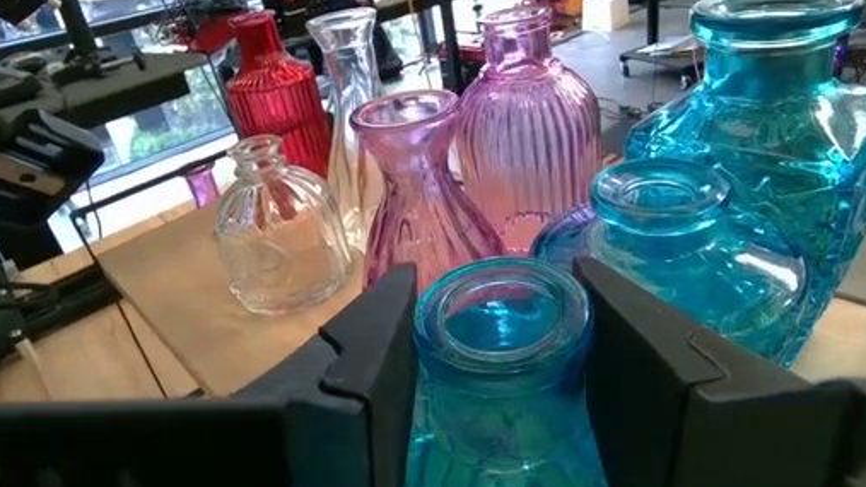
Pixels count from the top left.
Query: Would `dist(the red ribbed bottle at 270,88) > dist(the wide faceted teal jar)` evaluate to true, with dist measured from the camera?
Result: yes
Query: Interpolating halfway from the red ribbed bottle at 270,88 toward the wide faceted teal jar, is the new point to the left or right of where you started?
Result: right
Query: Would the wide faceted teal jar need a longer hook than the red ribbed bottle at 270,88 to pull it in to the camera?
Result: no
Query: Suppose the robot wants the wide faceted teal jar dead centre in its view. Should it rotate the camera right or left?
Result: right
